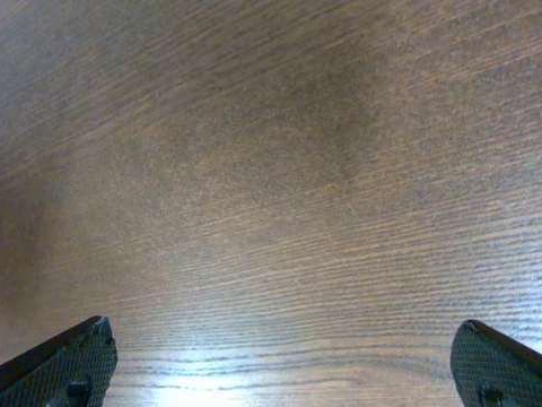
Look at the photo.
Looking at the spot at pixel (461, 129) and the spot at pixel (288, 150), the camera sits closer to the spot at pixel (461, 129).
For the spot at pixel (8, 181) versus the spot at pixel (408, 183), the deeper object is the spot at pixel (8, 181).
The depth of the spot at pixel (230, 46) is 0.191 meters.
The camera's distance to the spot at pixel (446, 304) comes out to 0.169 meters.
